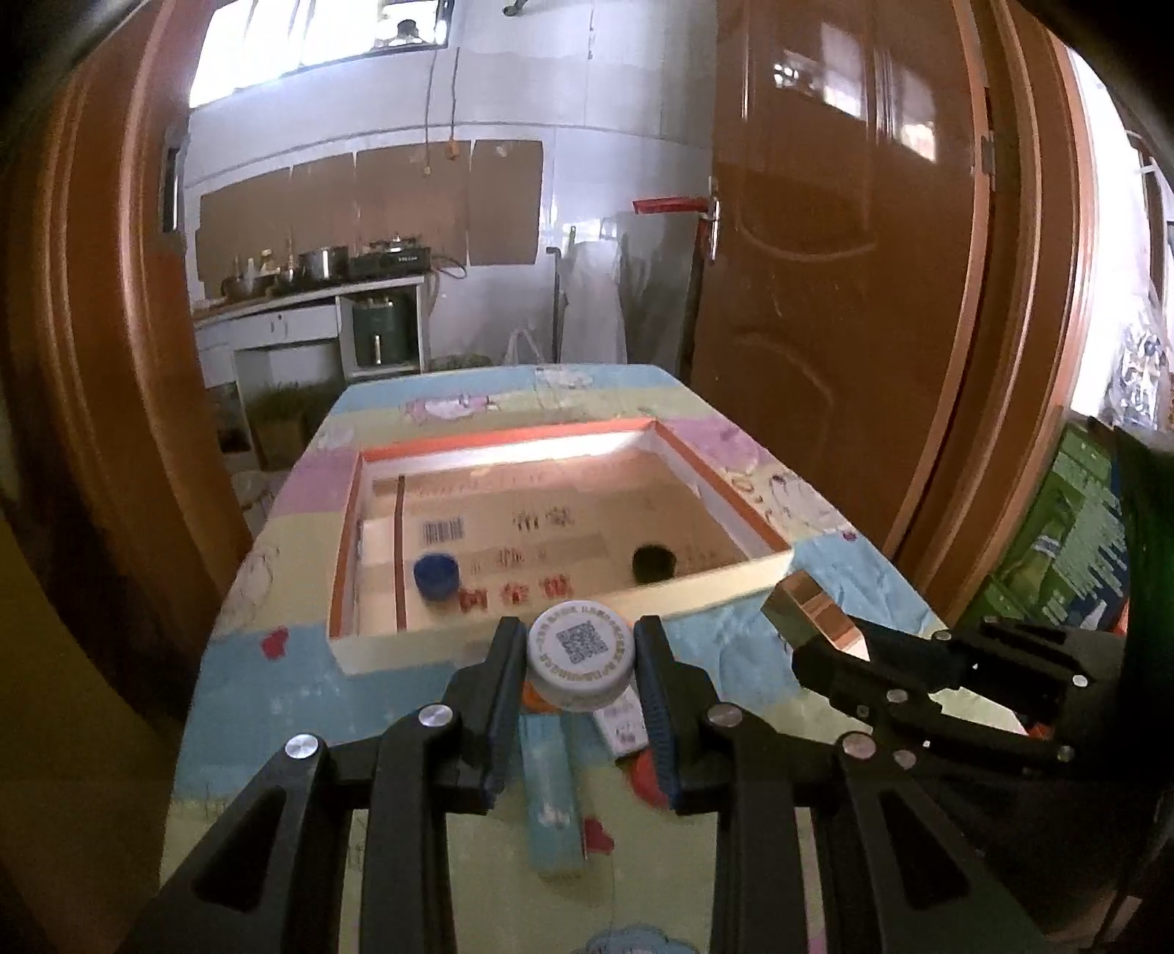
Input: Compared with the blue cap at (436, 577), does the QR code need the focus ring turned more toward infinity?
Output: no
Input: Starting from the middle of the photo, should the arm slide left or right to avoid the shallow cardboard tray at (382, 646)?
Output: right
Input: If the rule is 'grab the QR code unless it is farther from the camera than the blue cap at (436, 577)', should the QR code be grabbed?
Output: yes
